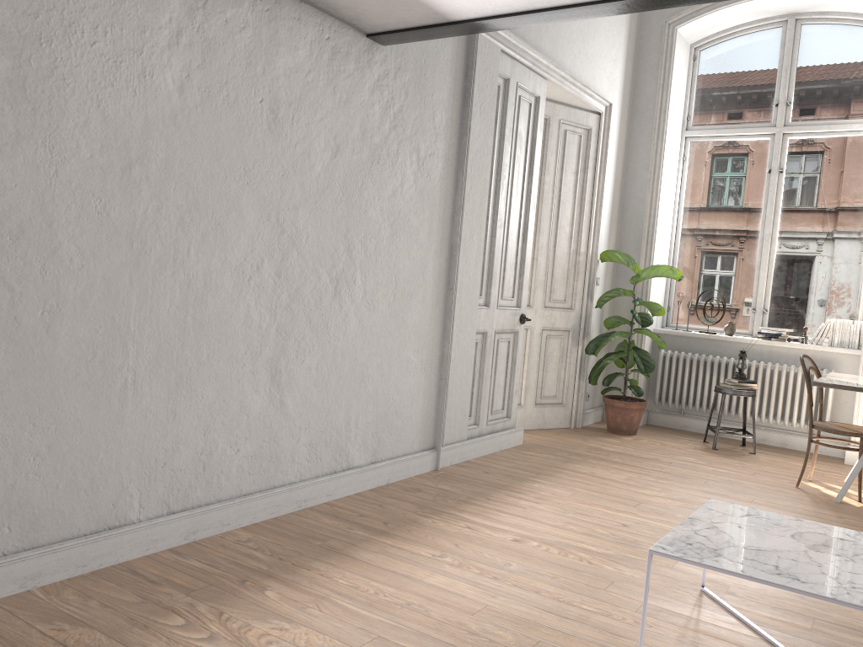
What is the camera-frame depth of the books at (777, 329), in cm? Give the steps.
Edges: (759, 329), (794, 330)
True size across the line of sight ≈ 32.2 cm
Apparent size = sqrt((794 - 759)^2 + (330 - 329)^2) = 35 px
Focal length ≈ 750 px
Distance from the camera = focal length * true size / apparent size = 750 * 32.2 / 35 = 690.0 cm
